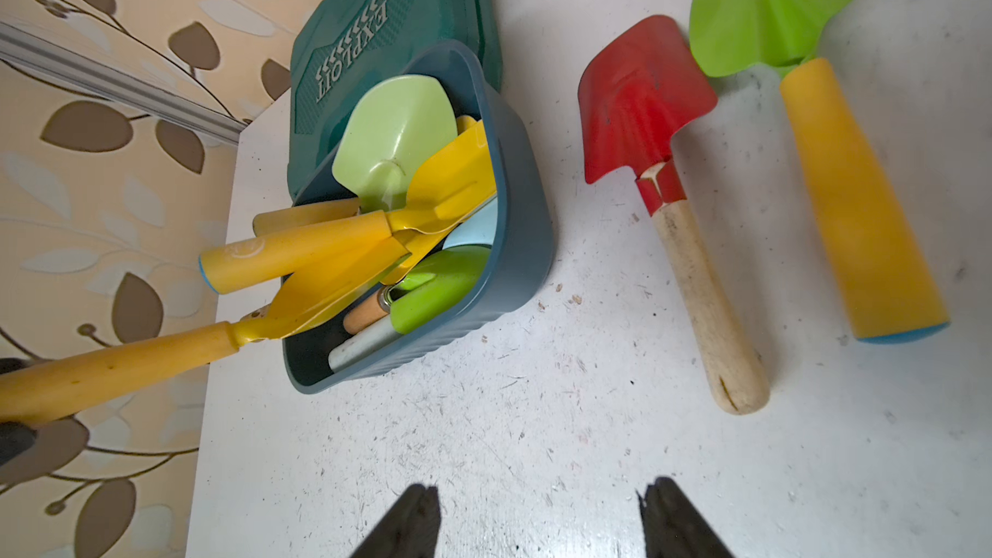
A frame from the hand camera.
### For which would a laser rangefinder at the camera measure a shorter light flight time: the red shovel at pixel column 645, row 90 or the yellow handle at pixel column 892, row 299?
The yellow handle.

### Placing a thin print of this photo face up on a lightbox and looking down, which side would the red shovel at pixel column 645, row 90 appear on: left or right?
Right.

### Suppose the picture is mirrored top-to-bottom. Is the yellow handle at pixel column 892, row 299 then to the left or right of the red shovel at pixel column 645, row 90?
Right.

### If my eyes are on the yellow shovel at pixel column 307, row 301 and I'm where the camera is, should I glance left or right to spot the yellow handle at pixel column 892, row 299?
Right.

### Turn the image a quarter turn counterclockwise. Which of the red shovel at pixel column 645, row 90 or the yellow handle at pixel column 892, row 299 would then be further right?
The yellow handle.

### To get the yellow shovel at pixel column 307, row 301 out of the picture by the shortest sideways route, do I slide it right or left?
Left.

